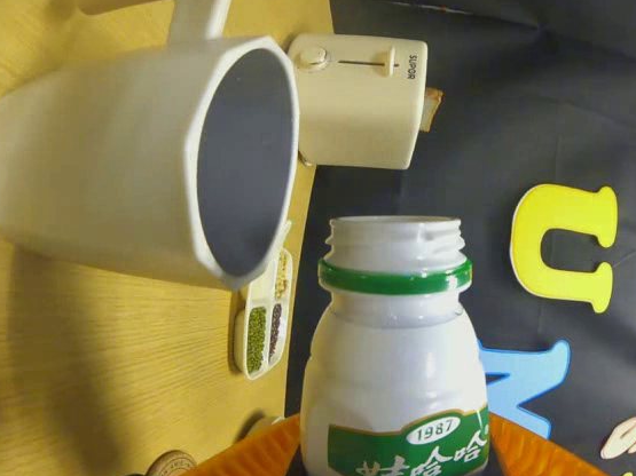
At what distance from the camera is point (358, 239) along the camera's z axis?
8.8cm

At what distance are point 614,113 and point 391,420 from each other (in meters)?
0.99

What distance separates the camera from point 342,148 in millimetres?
453

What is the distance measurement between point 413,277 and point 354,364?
0.092 ft

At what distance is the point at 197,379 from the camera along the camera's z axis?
0.895 ft

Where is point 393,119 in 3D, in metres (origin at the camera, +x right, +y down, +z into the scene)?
(0.071, -0.139, 0.358)

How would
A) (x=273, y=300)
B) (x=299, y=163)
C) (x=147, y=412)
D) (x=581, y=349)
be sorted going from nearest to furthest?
(x=147, y=412), (x=273, y=300), (x=299, y=163), (x=581, y=349)

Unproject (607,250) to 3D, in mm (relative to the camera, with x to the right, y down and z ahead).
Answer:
(646, 19, 664)

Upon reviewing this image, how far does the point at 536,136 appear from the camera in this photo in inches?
27.49

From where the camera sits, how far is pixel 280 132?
5.02 inches

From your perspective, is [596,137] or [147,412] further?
[596,137]

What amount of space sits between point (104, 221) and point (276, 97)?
0.07 metres

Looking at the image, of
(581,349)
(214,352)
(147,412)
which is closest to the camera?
(147,412)

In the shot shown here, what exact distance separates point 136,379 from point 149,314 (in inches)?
1.75

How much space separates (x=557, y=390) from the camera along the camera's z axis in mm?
661

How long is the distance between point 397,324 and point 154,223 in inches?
2.38

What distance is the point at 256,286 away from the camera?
0.35 meters

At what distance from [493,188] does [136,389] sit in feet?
2.41

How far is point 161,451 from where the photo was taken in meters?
0.20

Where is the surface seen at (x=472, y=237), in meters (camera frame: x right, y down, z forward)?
(0.309, -0.004, 0.711)

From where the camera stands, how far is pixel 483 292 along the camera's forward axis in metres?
0.70

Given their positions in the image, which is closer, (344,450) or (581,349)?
(344,450)

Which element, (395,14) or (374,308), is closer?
(374,308)
